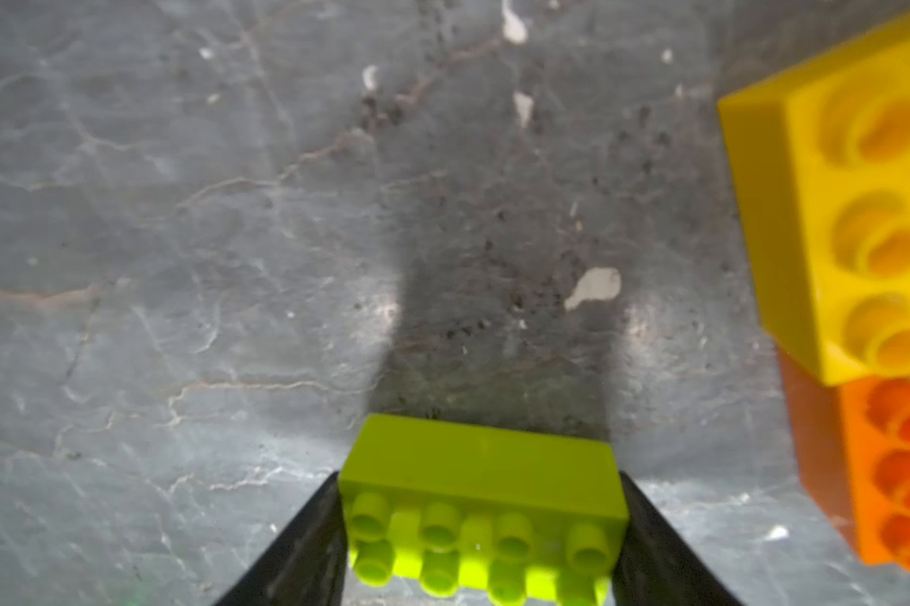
Reading the picture downward from its upper edge, which comes last, the yellow brick @ <883, 190> or the lime lego brick @ <482, 497>?
the lime lego brick
Using a heat-style depth colormap where near is light and far is dark, would the lime lego brick @ <482, 497> or the yellow brick @ <883, 190> be the darker patch? Answer the yellow brick @ <883, 190> or the lime lego brick @ <482, 497>.
the lime lego brick
If the lime lego brick @ <482, 497> slid into the yellow brick @ <883, 190>, which way would the yellow brick @ <883, 190> get knocked from the camera's view, left or right?
right
If the yellow brick @ <883, 190> and the lime lego brick @ <482, 497> were both pushed leftward across the camera's view, which of the yellow brick @ <883, 190> or the lime lego brick @ <482, 497> would be in the lead?
the lime lego brick
